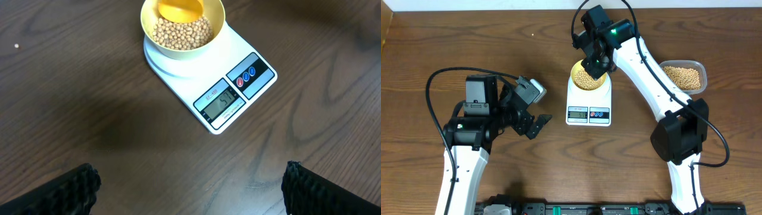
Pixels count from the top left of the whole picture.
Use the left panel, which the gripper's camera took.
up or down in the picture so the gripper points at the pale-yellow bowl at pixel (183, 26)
up
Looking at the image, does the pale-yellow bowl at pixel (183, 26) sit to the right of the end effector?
no
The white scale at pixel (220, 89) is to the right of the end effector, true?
yes
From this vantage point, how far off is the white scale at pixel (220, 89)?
30.6 centimetres
